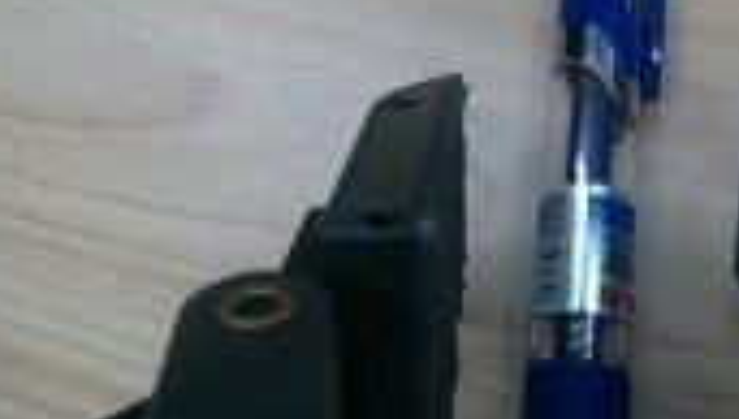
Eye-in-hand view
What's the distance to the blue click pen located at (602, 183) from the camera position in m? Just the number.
0.11

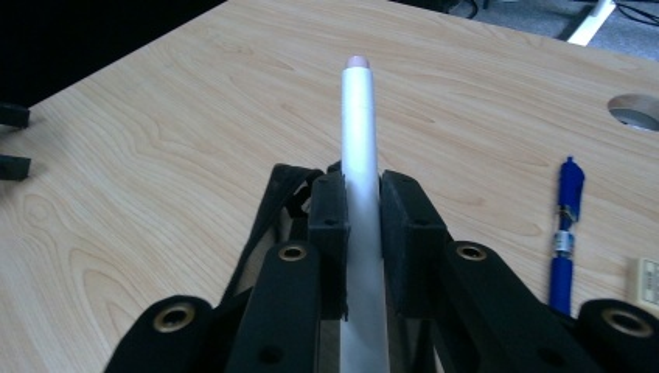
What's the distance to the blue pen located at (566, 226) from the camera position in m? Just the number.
0.22

